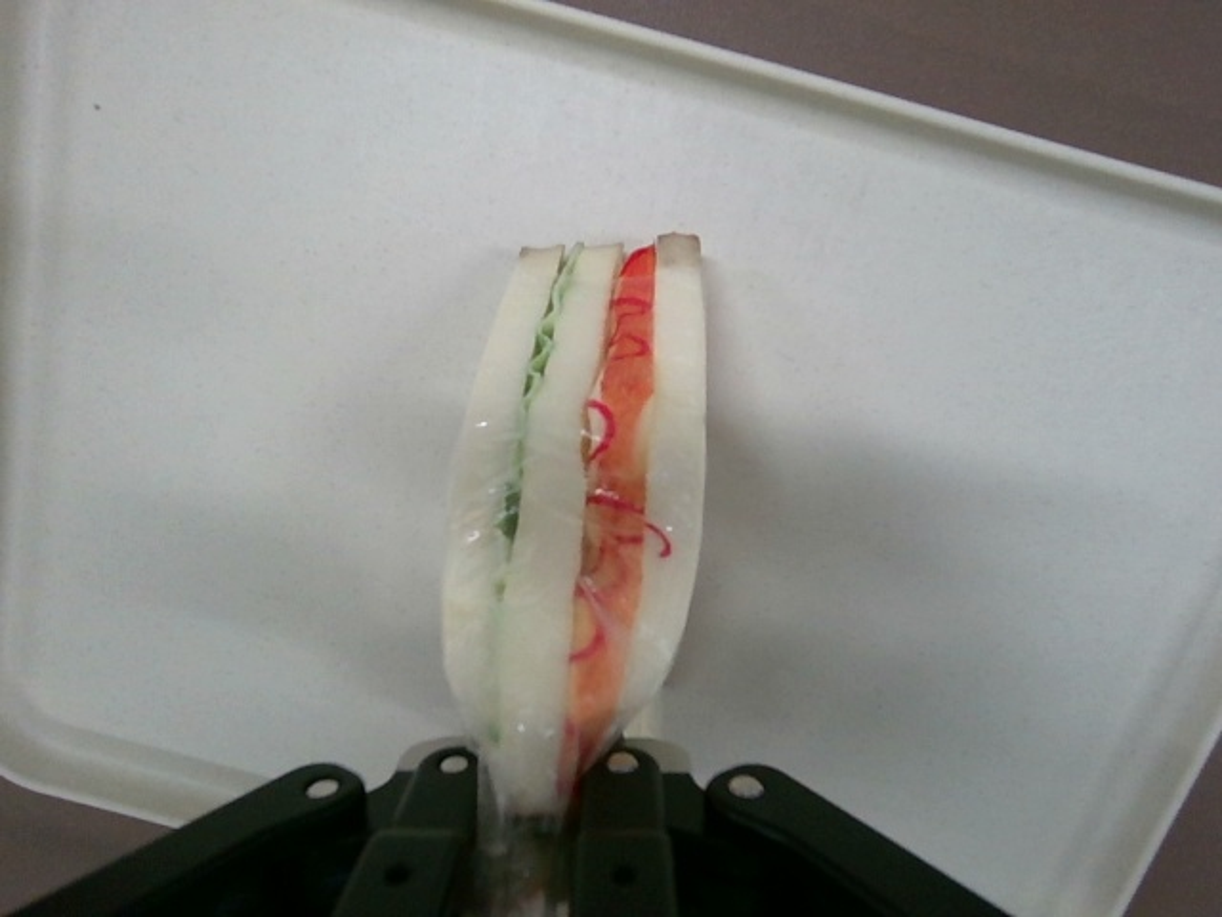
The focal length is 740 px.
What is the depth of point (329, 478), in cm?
22.1
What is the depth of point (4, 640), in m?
0.240
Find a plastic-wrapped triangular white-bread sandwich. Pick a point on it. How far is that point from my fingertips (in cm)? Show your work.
Where the fingertips would meet: pixel (561, 706), depth ≈ 16.3 cm
Plastic-wrapped triangular white-bread sandwich: pixel (579, 463), depth ≈ 14.2 cm
Forward = object depth - fingertip depth = 14.2 - 16.3 = -2.1 cm
Right of the fingertips ≈ 0.5 cm
Down from the fingertips ≈ -5.3 cm
Distance = √(forward² + right² + down²) = √((-2.1)² + 0.5² + (-5.3)²) = 5.7 cm
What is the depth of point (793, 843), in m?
0.097
